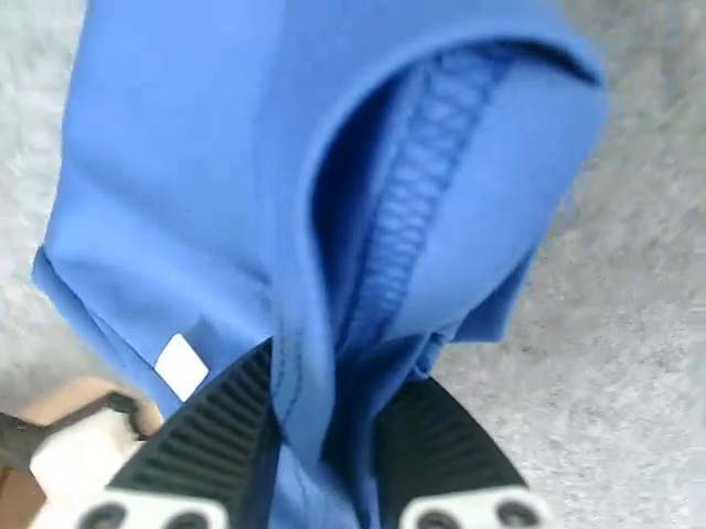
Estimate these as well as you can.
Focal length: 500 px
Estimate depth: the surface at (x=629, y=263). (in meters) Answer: 0.185 meters
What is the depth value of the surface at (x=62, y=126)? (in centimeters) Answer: 17.1 centimeters
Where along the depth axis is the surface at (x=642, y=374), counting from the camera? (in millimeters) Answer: 210 millimeters
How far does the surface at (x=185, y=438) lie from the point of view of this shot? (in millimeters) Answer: 89 millimeters
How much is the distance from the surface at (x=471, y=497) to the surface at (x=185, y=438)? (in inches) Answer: 2.0 inches
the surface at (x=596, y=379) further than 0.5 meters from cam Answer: No
